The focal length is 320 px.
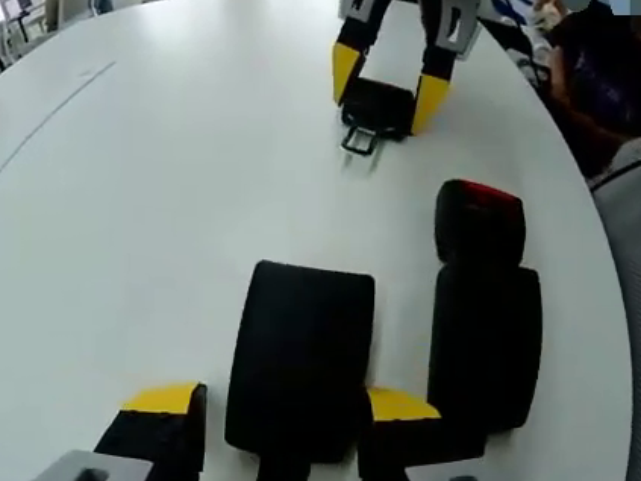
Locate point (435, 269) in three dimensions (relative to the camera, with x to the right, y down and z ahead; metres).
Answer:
(0.066, 0.016, 0.174)

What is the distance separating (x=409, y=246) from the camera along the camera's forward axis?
0.594 feet

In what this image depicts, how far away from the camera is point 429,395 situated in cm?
12.0

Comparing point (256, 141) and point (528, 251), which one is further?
point (256, 141)

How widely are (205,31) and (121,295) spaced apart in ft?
1.332

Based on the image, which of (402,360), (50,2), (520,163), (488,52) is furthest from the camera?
(50,2)

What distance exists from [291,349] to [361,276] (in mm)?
43

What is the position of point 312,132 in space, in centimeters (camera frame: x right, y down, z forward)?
(-0.4, -8.1, 23.4)

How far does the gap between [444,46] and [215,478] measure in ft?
0.942

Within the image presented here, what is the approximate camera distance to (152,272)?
0.525ft

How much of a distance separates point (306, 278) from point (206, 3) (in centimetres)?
63.0

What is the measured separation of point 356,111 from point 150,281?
0.597 feet

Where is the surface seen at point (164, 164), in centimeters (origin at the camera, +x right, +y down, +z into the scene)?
(-11.1, -5.5, 20.8)

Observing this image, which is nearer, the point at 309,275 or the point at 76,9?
the point at 309,275

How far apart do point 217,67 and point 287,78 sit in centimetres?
8.4

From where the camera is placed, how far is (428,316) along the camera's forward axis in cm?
15.8

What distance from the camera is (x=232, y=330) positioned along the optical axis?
0.147 metres

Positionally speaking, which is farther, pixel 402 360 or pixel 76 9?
pixel 76 9

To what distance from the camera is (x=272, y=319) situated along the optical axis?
0.122m

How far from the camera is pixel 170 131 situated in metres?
0.230

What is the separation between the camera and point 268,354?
0.115 metres

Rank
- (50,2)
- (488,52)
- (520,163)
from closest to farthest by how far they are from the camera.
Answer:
1. (520,163)
2. (488,52)
3. (50,2)

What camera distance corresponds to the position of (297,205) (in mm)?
193
